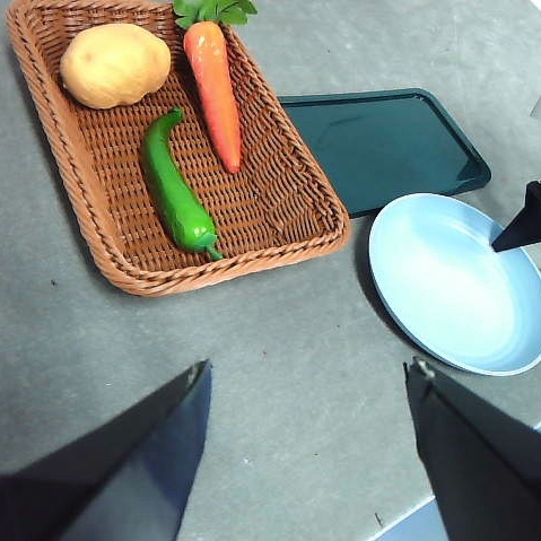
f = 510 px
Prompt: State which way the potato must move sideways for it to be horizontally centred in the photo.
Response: right

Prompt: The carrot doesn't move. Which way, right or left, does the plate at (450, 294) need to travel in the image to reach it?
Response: left

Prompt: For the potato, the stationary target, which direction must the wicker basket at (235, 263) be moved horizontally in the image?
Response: left

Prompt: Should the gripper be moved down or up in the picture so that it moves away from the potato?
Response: down

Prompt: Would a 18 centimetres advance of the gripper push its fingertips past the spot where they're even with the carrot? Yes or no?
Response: no

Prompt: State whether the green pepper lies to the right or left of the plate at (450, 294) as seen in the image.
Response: left

